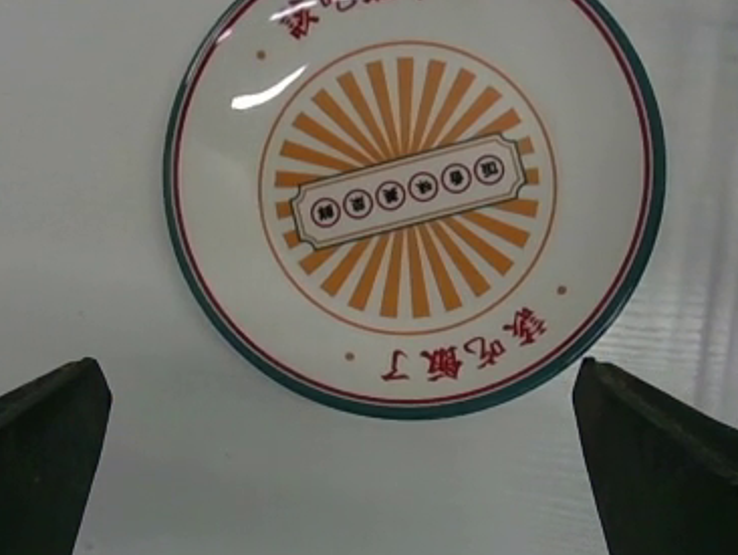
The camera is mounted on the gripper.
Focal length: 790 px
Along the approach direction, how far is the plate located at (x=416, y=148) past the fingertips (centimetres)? 17.5 cm.
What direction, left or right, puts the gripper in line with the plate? Right.
